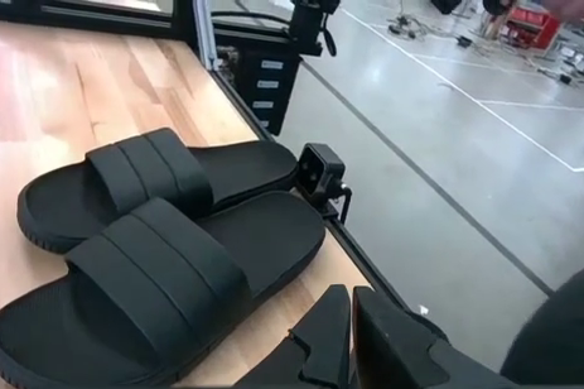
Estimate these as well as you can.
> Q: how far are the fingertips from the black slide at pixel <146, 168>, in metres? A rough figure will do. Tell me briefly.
0.26 metres, roughly.
